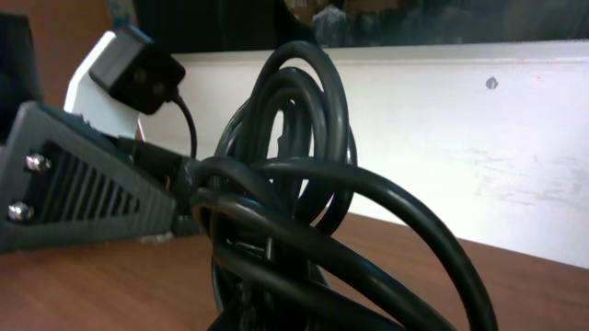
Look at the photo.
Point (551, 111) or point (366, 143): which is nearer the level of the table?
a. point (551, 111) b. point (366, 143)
b.
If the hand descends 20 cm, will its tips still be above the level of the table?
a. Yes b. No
a.
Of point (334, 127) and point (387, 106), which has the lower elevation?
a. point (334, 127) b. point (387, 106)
b.
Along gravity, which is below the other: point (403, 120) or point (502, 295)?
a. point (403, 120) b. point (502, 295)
b.
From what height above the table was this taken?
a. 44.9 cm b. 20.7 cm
a.
